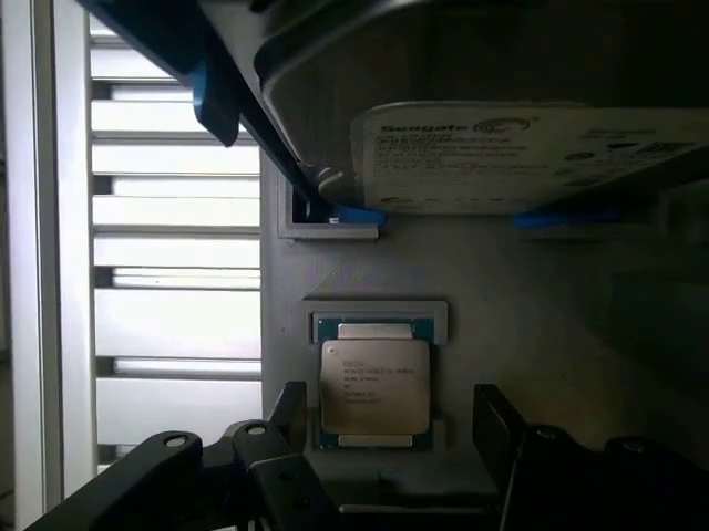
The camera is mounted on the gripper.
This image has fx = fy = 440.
Q: Less than 9 cm from the camera: is that where point column 110, row 427 is?
[A] No
[B] Yes
A: [A]
Q: Give me the range from the camera to the cpu at column 374, row 386.
[A] 78.7 cm
[B] 28.0 cm
[C] 46.9 cm
[D] 16.7 cm
A: [D]
Q: Is it the case that point column 552, row 414 is closer to the camera than point column 641, row 148?
[A] No
[B] Yes
A: [A]
Q: distance point column 600, row 415 and the cpu at column 374, row 386
[A] 9.6 cm
[B] 14.7 cm
A: [A]
Q: In this image, is point column 162, row 260 over 40 cm away from the camera?
[A] No
[B] Yes
A: [A]
Q: Find the depth of point column 600, row 415.
[A] 17.8 cm
[B] 25.9 cm
A: [A]
Q: Distance of point column 194, row 302 from the lens?
[A] 85.2 cm
[B] 18.9 cm
[C] 180.9 cm
[D] 40.1 cm
A: [B]
